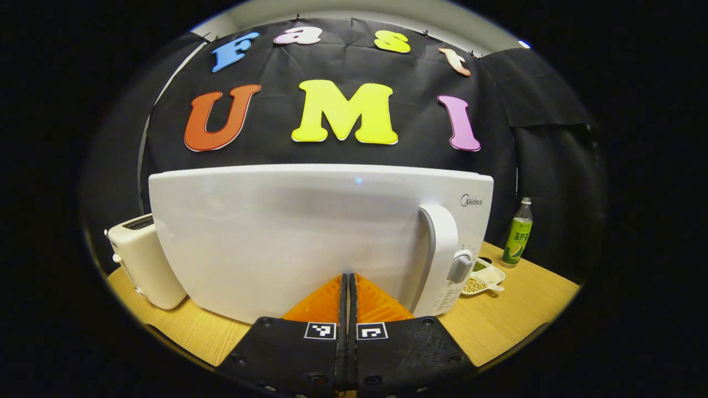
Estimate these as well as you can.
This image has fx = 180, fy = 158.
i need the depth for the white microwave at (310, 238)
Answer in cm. 13 cm from the camera.
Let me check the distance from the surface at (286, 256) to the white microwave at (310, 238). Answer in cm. Best guess: 3 cm.
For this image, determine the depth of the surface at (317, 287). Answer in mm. Somewhere near 146 mm.
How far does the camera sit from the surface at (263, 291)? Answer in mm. 141 mm, roughly.
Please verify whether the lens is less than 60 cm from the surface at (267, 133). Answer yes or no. yes
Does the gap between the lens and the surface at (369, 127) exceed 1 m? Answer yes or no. no
